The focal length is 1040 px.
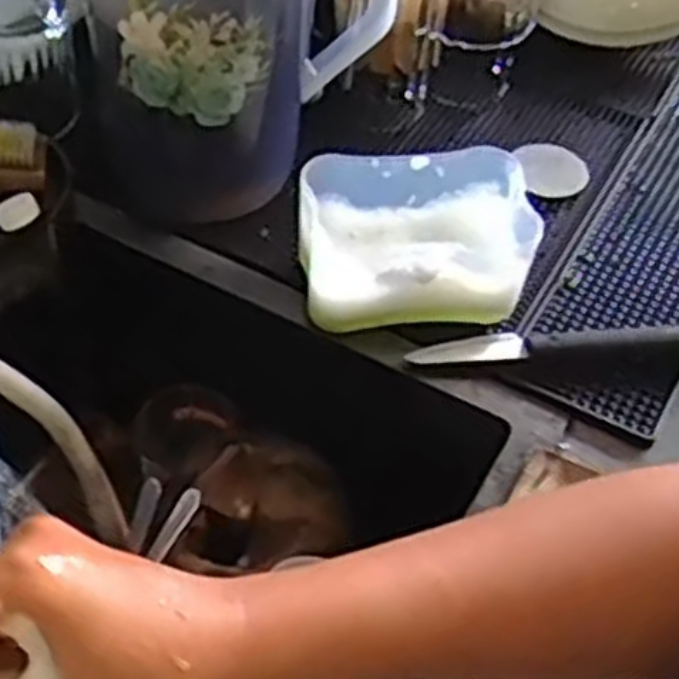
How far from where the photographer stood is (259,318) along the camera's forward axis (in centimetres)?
68.4

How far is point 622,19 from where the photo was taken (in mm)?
908

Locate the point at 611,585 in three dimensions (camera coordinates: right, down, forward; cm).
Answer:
(9.3, 8.6, 36.8)

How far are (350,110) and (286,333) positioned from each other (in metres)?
0.22

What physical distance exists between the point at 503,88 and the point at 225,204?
25.2 cm

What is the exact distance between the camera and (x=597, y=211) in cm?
77.3

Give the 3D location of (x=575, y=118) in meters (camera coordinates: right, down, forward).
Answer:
(0.178, -0.168, 0.834)

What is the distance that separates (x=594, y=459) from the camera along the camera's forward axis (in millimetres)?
637

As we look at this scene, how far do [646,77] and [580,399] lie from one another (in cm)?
35.9

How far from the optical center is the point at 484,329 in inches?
26.58

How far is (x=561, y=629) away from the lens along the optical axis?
1.212 ft

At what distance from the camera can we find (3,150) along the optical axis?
2.223 ft

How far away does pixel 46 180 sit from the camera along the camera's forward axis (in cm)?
68.8

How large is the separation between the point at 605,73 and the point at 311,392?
388mm

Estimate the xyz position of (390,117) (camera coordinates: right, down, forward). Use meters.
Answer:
(0.037, -0.168, 0.814)

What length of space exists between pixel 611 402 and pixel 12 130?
423 mm

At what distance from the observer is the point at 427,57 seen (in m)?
0.81

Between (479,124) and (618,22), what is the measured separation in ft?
0.57
